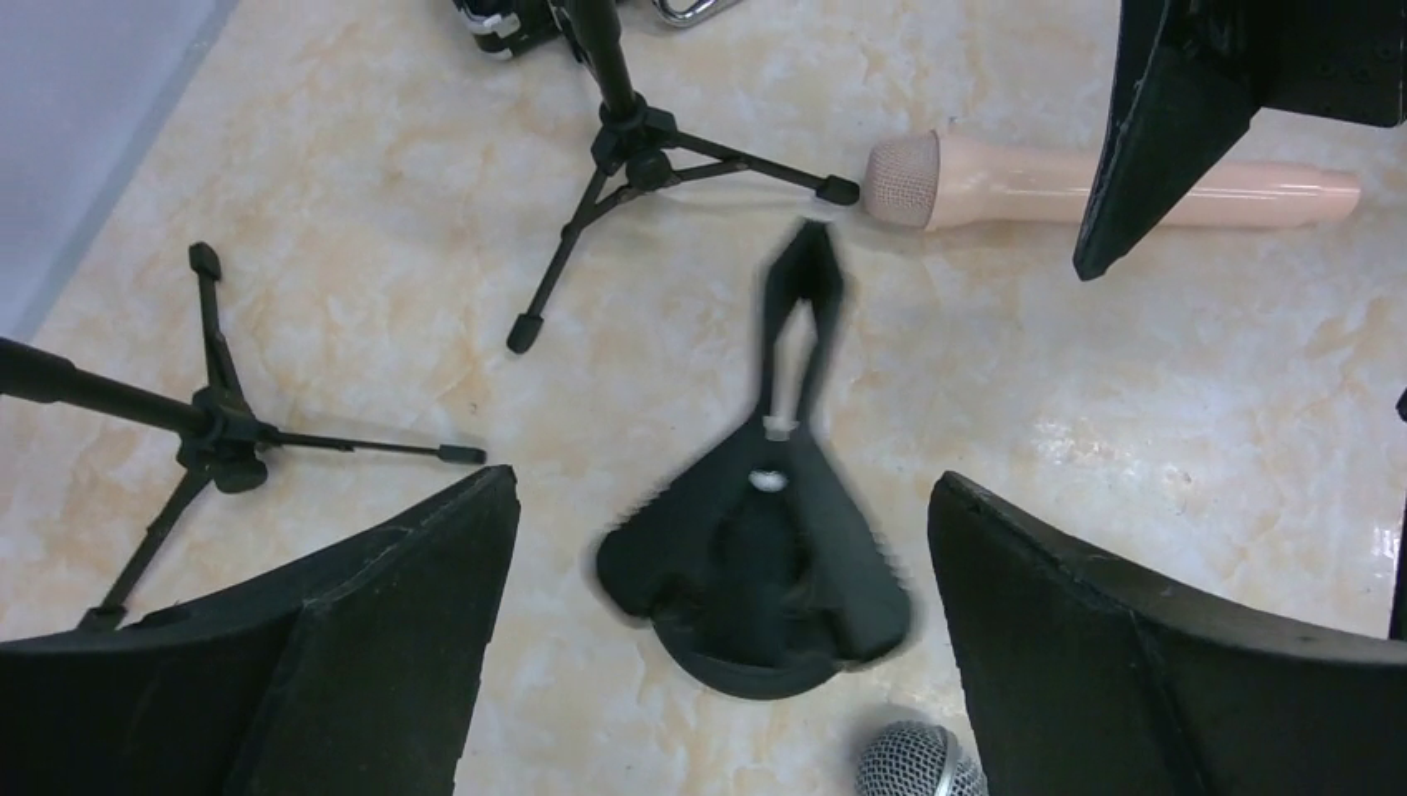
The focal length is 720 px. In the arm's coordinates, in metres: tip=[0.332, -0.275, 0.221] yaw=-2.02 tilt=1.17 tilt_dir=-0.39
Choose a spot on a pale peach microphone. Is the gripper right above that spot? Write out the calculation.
Pale peach microphone: pixel (949, 181)
Spot straight below the gripper: (765, 565)
Error right in the image ≈ 0.092 m
Error up in the image ≈ 0.174 m
Image right, in the arm's axes = (cos(yaw), sin(yaw)) = (cos(-2.02), sin(-2.02)) = (-0.434, -0.901)
Image up, in the arm's axes = (-sin(yaw), cos(yaw)) = (0.901, -0.434)
Move = error right × image right + error up × image up = 0.092 × (-0.434, -0.901) + 0.174 × (0.901, -0.434) = (0.117, -0.158) m
New position = tip + move = (0.332, -0.275) + (0.117, -0.158) = (0.449, -0.433) m
Distance to move = √(0.117² + (-0.158)²) = 0.197 m
Lined up (within 0.02 m)? 0.197 ≥ 0.02, so no
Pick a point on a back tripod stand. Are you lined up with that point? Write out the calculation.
Back tripod stand: pixel (226, 435)
Spot straight below the gripper: (765, 565)
Error right in the image ≈ -0.251 m
Error up in the image ≈ 0.055 m
Image right, in the arm's axes = (cos(yaw), sin(yaw)) = (cos(-2.02), sin(-2.02)) = (-0.434, -0.901)
Image up, in the arm's axes = (-sin(yaw), cos(yaw)) = (0.901, -0.434)
Move = error right × image right + error up × image up = -0.251 × (-0.434, -0.901) + 0.055 × (0.901, -0.434) = (0.158, 0.202) m
New position = tip + move = (0.332, -0.275) + (0.158, 0.202) = (0.490, -0.073) m
Distance to move = √(0.158² + 0.202²) = 0.256 m
Lined up (within 0.02 m)? 0.256 ≥ 0.02, so no
